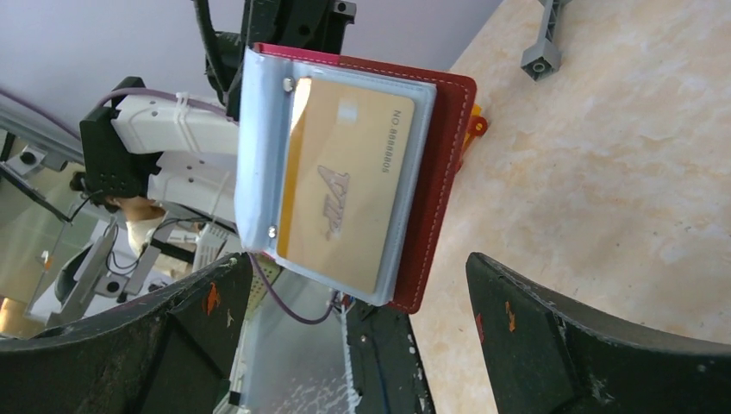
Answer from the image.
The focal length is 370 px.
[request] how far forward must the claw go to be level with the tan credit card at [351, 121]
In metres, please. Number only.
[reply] 0.039
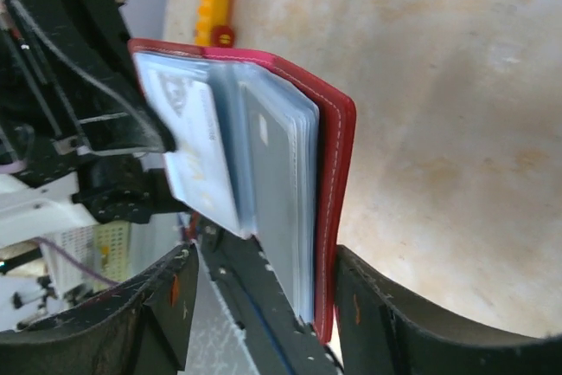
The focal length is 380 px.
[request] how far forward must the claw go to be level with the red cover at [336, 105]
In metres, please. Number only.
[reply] 0.011
